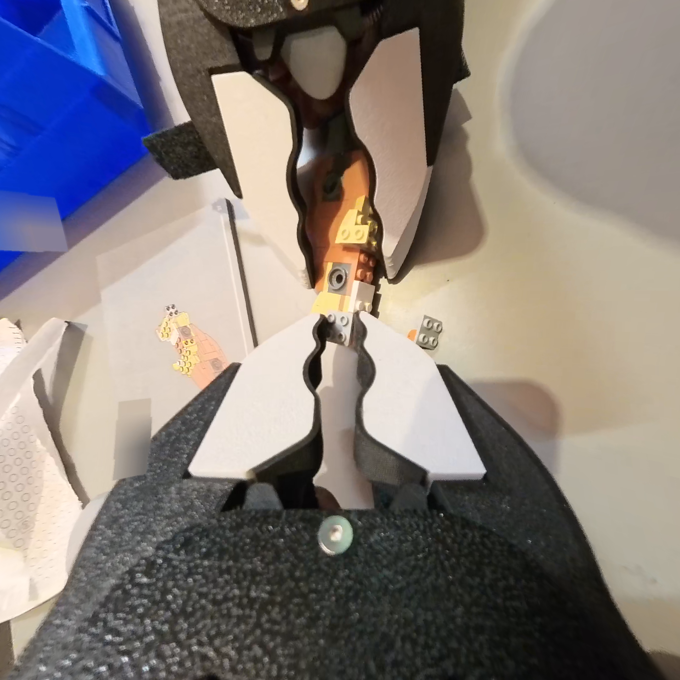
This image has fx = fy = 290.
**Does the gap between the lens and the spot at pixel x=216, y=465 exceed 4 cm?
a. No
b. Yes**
b.

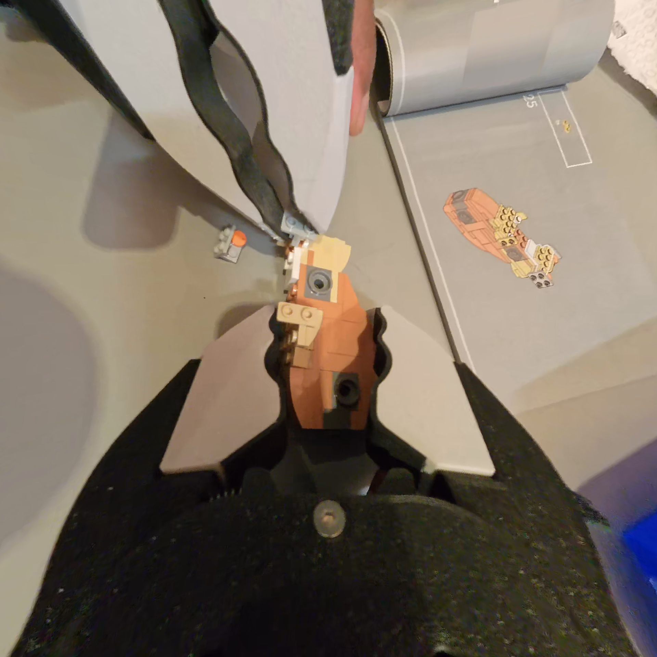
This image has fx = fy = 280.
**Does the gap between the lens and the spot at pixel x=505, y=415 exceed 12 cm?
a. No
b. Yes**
a.

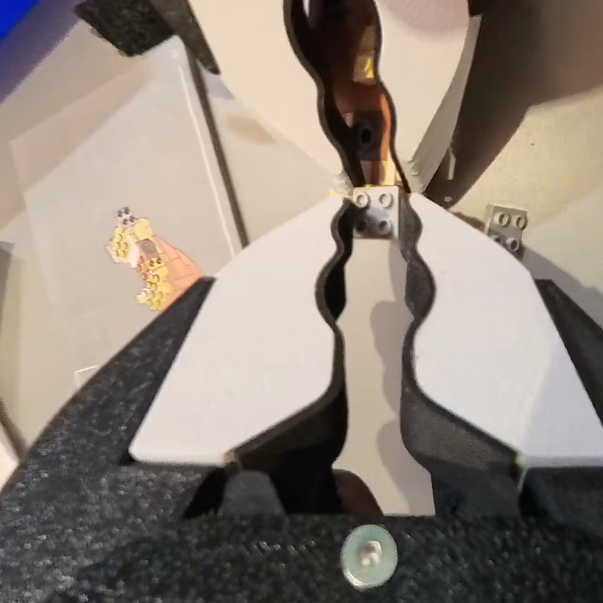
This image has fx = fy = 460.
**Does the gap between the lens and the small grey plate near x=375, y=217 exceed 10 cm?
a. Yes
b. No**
a.

